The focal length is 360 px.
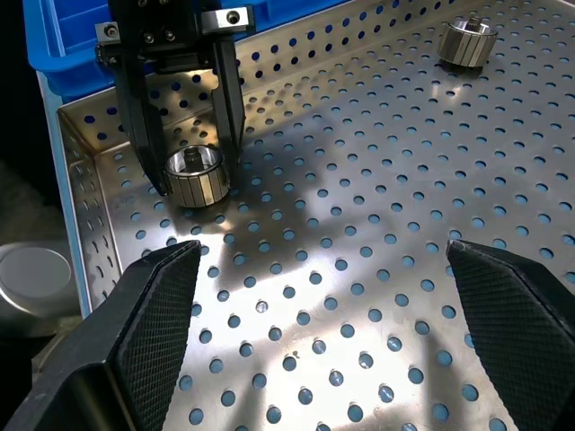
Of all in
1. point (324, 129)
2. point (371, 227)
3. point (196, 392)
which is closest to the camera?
point (196, 392)

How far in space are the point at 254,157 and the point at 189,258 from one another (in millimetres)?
147

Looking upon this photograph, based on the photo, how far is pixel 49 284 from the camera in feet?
1.07

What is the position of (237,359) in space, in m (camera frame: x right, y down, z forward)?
(-0.020, 0.066, 0.160)

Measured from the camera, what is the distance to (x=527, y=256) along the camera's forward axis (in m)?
0.17

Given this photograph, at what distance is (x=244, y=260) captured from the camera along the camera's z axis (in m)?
0.19

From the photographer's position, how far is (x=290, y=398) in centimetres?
14.9

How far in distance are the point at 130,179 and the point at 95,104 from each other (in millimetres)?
51

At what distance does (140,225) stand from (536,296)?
0.20 m

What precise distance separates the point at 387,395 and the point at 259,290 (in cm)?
7.4

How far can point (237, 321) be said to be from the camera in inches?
6.78

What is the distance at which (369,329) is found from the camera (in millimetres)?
162

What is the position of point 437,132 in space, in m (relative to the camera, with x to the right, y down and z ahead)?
(0.100, -0.053, 0.227)

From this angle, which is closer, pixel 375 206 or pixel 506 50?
pixel 375 206

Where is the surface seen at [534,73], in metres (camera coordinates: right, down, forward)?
(0.180, -0.101, 0.250)

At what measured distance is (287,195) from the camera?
212 mm

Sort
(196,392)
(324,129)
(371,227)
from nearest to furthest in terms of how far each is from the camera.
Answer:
(196,392) < (371,227) < (324,129)

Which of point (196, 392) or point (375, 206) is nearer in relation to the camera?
point (196, 392)

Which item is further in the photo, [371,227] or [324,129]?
[324,129]

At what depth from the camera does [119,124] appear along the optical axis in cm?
24.2

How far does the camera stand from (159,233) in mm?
208

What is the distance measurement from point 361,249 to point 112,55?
158 millimetres

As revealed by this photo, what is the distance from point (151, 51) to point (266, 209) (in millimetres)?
101
